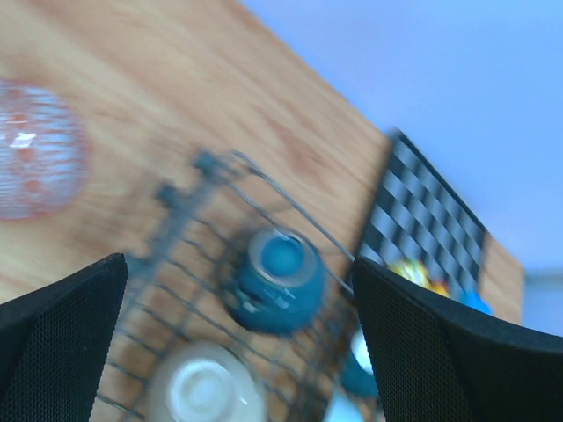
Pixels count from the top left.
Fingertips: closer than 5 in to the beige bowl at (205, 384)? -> no
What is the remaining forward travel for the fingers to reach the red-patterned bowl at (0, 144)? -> 6.4 in
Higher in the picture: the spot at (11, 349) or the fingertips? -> the fingertips
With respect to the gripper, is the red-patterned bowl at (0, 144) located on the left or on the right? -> left
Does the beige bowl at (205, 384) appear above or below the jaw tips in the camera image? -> below
